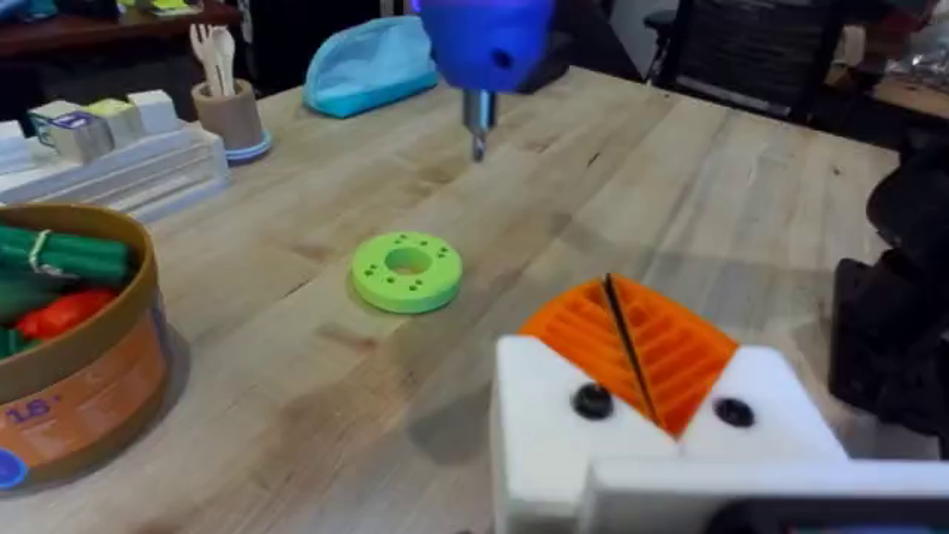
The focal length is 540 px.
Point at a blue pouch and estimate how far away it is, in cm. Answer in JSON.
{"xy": [371, 66], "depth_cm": 70.5}
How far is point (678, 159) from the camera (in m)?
0.69
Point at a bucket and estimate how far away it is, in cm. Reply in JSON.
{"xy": [83, 384], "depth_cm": 25.6}
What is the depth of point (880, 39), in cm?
142.8
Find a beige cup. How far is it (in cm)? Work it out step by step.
Pixel: (229, 116)
Opposite edges: (201, 121), (256, 107)
Size in pixels = sqrt((256 - 201)**2 + (121 - 107)**2) = 57 px
Physical size ~ 5.5 cm
Distance = focal length * physical size / size in pixels = 540 * 5.5 / 57 = 52.1 cm
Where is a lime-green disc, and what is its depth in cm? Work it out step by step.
Pixel: (407, 264)
Opposite edges: (350, 272), (461, 272)
Size in pixels = 461 - 350 = 111 px
Physical size ~ 8.7 cm
Distance = focal length * physical size / size in pixels = 540 * 8.7 / 111 = 42.3 cm
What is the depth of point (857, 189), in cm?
66.7
